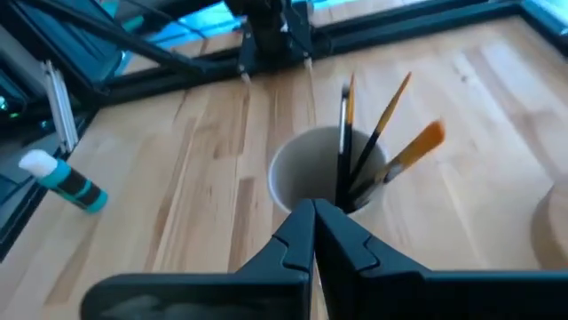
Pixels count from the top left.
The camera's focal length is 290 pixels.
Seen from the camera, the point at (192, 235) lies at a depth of 12.6 in.
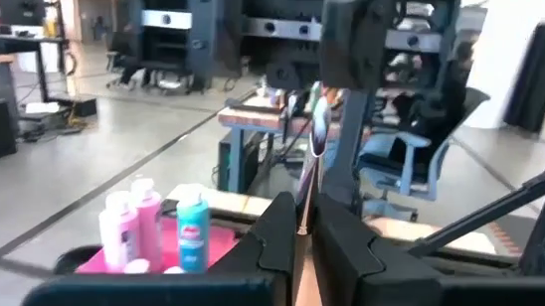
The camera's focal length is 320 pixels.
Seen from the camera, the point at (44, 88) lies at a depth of 165.8 in.
